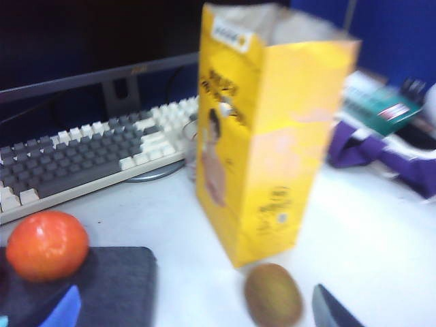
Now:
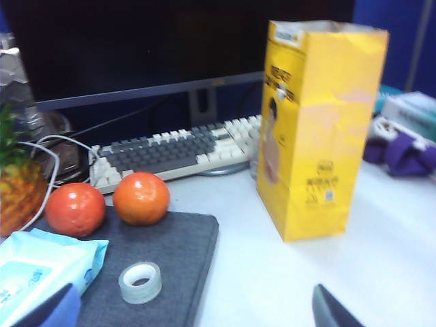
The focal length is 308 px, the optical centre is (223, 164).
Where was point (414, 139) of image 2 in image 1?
[356, 129]
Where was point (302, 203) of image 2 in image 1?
[253, 231]
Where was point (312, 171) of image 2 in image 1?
[265, 198]
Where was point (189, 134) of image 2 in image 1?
[106, 129]
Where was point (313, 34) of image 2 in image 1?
[270, 46]
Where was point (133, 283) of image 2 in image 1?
out of view
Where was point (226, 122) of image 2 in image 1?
[153, 110]
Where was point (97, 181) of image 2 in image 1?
out of view
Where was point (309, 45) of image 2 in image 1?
[265, 61]
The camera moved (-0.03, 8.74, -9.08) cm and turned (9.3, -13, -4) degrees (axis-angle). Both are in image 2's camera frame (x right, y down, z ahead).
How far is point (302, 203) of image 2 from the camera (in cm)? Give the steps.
In image 1: (253, 231)
Lens distortion: small
Without the rotation = (253, 231) rotated by (-9.3, 13, 4) degrees = (323, 296)
Parallax in y = 296 - 203 = 93 px
Pixels from centre = 296 - 164 = 132 px
Depth = (focal length · move down - pixels from centre · move ahead) / parallax = (308 · 8.74 - 132 · (-9.08)) / 93 = (2691.92 - (-1198.56)) / 93 = 3890.48 / 93 = 41.8 cm
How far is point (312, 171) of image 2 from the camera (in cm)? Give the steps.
In image 1: (265, 198)
Lens distortion: small
Without the rotation = (265, 198) rotated by (-9.3, 13, 4) degrees = (338, 260)
Parallax in y = 260 - 171 = 89 px
Pixels from centre = 260 - 164 = 96 px
Depth = (focal length · move down - pixels from centre · move ahead) / parallax = (308 · 8.74 - 96 · (-9.08)) / 89 = (2691.92 - (-871.68)) / 89 = 3563.6 / 89 = 40.0 cm
